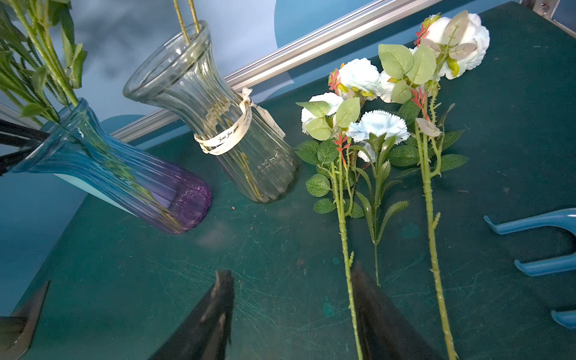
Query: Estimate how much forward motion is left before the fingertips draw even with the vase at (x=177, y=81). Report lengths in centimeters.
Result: ~13.1 centimeters.
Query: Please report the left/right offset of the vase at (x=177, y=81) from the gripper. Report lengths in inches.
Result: Left: 4.0 inches.
